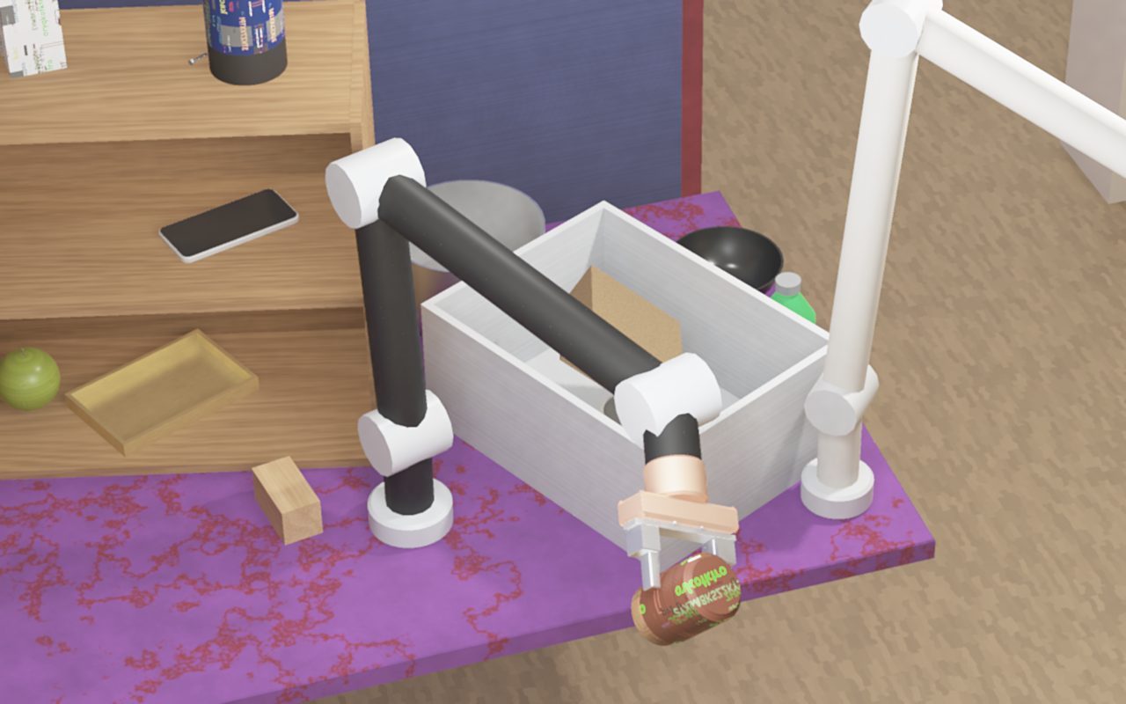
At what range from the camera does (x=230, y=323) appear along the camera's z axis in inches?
148.01

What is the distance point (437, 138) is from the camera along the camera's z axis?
406.0 centimetres

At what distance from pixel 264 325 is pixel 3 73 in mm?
543

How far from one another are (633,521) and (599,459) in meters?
0.452

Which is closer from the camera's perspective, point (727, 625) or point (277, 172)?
point (277, 172)

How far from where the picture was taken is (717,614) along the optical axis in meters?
2.923

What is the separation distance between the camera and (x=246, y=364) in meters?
3.719

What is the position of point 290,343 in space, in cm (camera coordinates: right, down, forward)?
(-34.0, -1.0, 375.1)

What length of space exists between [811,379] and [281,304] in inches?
24.21

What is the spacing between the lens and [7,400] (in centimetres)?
362.6

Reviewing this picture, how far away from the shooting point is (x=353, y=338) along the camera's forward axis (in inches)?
147.92

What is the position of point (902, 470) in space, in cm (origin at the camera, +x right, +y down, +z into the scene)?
(54.2, 18.9, 480.3)

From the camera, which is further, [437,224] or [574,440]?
[574,440]

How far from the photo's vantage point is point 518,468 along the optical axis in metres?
3.549

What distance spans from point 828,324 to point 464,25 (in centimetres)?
133.8

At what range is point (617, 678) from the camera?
444.1 cm

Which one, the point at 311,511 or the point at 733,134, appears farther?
the point at 733,134
